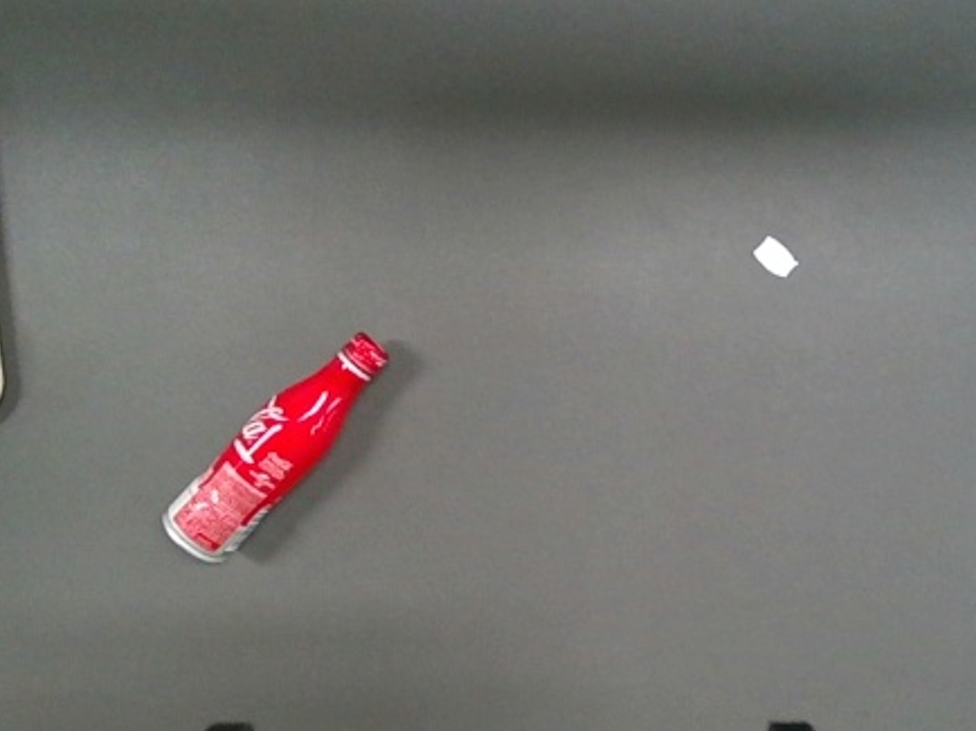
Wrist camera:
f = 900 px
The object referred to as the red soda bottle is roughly 0.179 m long.
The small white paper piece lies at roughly 0.579 m from the camera.
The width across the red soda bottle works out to 0.048 m.
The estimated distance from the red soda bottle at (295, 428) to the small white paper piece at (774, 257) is 0.322 m.
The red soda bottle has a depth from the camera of 0.545 m.
